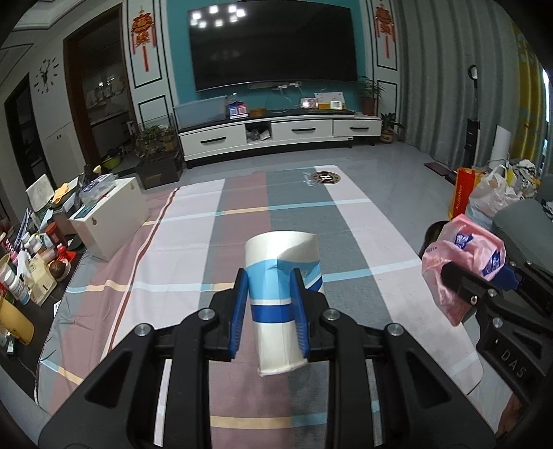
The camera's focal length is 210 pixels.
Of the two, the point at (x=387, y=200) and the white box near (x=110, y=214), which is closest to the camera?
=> the white box near (x=110, y=214)
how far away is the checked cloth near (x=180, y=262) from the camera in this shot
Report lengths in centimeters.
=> about 37.3 centimeters
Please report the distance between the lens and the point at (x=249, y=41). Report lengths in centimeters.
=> about 145.7 centimeters
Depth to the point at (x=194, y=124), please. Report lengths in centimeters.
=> about 177.8 centimeters
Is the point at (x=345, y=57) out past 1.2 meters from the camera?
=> yep
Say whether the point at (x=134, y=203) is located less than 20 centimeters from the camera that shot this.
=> nope
